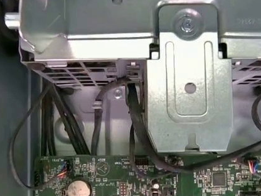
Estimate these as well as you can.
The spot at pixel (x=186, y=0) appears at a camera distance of 149 millimeters.
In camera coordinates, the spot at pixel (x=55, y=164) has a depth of 215 millimeters.
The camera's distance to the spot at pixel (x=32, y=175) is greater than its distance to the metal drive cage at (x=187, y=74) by 65 millimeters.
